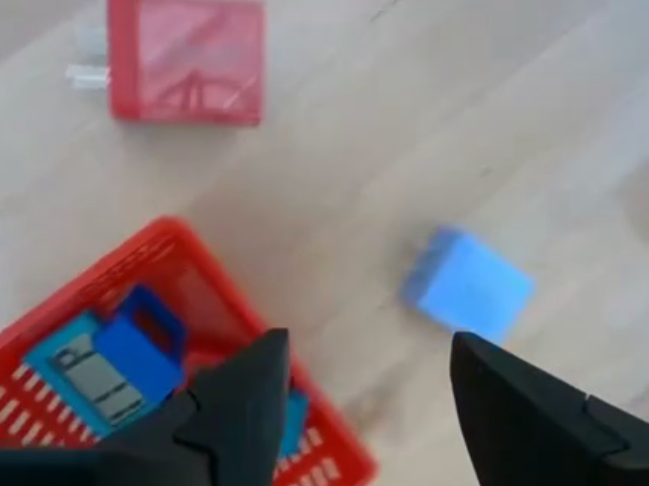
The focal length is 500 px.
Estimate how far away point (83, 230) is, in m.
0.23
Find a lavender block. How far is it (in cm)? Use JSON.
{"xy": [468, 282], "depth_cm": 25.7}
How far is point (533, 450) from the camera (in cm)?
7.1
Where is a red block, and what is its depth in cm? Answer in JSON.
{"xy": [185, 54], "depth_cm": 17.8}
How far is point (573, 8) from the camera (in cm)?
27.3
